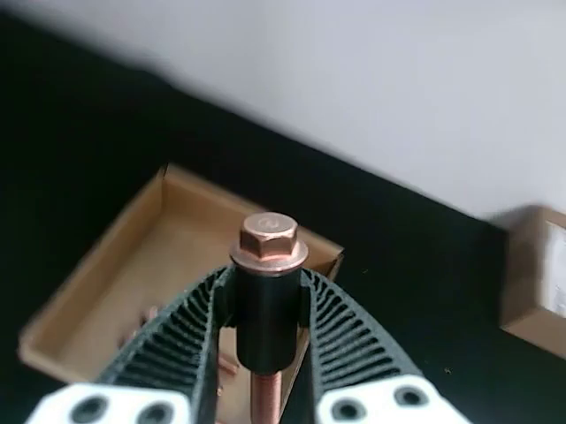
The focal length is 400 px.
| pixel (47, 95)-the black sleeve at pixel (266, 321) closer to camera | the black sleeve at pixel (266, 321) |
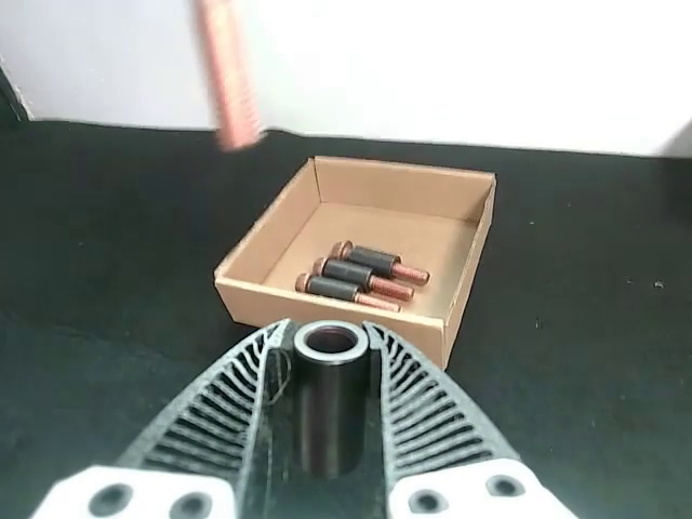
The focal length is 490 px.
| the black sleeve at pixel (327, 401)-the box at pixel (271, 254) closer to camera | the black sleeve |
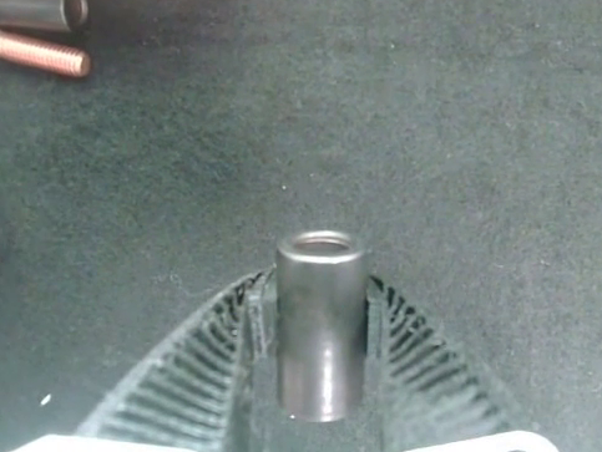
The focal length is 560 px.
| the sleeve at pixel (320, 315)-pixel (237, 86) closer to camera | the sleeve at pixel (320, 315) |
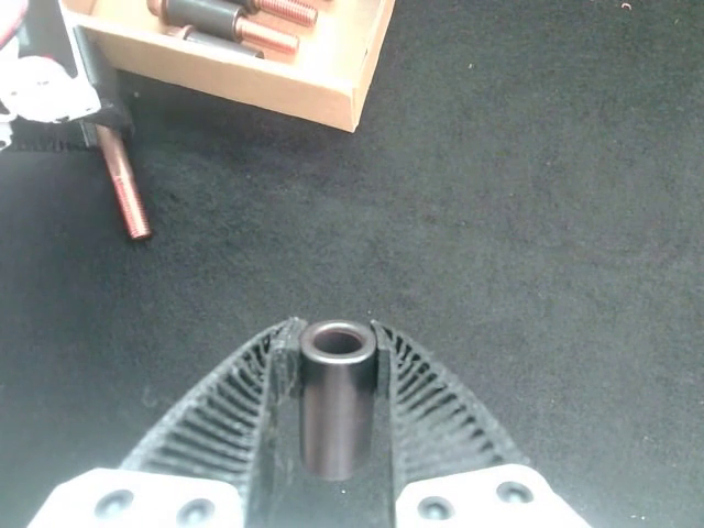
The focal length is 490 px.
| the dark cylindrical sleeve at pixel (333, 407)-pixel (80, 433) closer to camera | the dark cylindrical sleeve at pixel (333, 407) |
